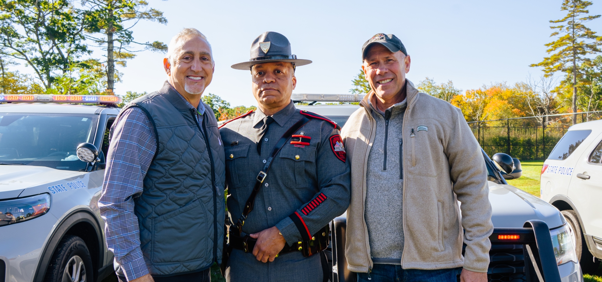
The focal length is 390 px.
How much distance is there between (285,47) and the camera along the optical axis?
233cm

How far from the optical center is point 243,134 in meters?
2.40

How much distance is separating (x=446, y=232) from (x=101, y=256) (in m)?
2.88

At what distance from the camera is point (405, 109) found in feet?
7.06

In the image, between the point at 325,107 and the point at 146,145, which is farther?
the point at 325,107

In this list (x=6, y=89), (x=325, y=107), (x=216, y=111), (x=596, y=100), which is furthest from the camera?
(x=596, y=100)

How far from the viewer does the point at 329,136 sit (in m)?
2.27

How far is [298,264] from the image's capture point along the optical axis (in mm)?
2146

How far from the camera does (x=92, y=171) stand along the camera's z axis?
3.52 m

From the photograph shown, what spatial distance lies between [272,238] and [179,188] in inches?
21.6

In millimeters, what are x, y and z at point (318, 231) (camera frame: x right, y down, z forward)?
(97, 503, 2166)

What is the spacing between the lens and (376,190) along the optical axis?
2.11 metres

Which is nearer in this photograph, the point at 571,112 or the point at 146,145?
the point at 146,145

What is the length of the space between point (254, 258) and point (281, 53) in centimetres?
118

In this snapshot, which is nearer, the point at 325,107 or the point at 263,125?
the point at 263,125

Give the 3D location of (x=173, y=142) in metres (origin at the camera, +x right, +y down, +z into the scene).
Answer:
(-0.62, 0.01, 1.89)

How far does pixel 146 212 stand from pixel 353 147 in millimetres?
1158

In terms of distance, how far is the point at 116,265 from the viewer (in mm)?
1827

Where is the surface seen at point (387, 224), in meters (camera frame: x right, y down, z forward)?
(0.47, 0.45, 2.09)

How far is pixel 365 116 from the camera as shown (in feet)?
7.71

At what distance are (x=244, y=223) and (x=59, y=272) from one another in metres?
1.55

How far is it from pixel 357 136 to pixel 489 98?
45.1 metres

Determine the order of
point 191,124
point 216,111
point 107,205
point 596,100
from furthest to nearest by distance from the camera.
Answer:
point 596,100
point 216,111
point 191,124
point 107,205
